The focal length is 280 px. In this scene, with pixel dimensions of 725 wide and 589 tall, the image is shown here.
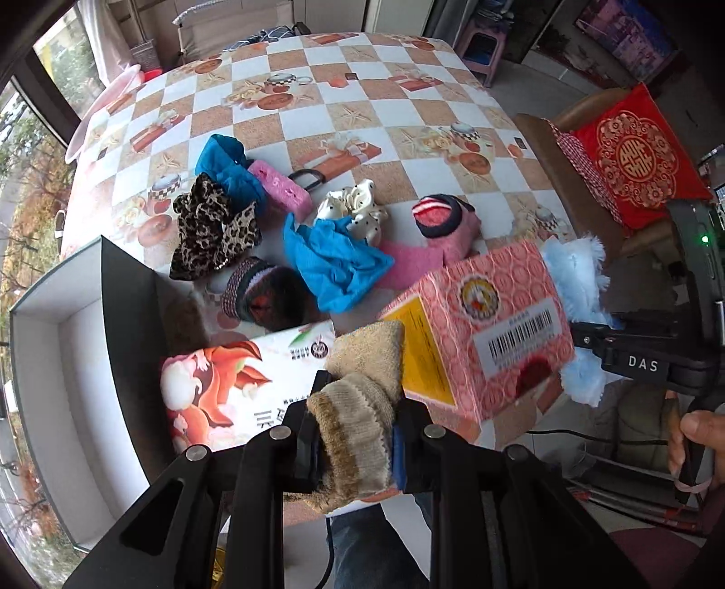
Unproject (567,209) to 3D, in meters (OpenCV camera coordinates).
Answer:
(0.518, -0.245, 0.502)

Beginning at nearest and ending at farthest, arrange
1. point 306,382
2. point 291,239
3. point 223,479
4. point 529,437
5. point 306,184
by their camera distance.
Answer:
point 223,479, point 306,382, point 291,239, point 306,184, point 529,437

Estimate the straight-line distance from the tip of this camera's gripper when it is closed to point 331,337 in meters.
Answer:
0.075

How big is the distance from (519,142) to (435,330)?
1.427 ft

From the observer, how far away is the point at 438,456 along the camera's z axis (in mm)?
70

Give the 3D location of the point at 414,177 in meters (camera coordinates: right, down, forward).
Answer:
(0.071, -0.160, 0.306)

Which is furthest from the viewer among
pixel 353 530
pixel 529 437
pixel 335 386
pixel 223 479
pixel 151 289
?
pixel 529 437

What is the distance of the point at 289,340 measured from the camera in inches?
7.69

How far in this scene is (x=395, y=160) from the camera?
308 millimetres

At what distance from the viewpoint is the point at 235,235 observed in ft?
0.717

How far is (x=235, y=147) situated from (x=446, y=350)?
27.3 cm

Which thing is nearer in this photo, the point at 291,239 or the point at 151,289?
the point at 291,239

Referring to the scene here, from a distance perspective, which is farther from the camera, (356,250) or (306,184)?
(306,184)

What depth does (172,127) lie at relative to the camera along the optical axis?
28.3 centimetres

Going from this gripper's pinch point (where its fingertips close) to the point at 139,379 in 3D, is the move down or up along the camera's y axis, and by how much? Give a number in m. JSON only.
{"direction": "down", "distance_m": 0.023}

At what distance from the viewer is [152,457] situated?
0.473 feet

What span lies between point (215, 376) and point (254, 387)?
0.103 ft

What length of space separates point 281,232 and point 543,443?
1218mm

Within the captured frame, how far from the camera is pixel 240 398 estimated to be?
0.180m

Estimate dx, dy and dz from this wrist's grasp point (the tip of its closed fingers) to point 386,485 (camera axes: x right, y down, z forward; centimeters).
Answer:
(1.1, 2.5, -5.0)

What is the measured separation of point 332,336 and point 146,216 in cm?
28.4

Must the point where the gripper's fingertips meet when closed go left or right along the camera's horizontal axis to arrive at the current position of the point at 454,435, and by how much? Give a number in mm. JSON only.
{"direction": "right", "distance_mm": 31}

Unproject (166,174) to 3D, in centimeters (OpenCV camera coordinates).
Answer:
(-24.8, -17.7, 27.1)

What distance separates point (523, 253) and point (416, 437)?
0.117 meters

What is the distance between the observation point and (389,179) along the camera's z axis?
30.1 centimetres

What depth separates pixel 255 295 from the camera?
0.648 ft
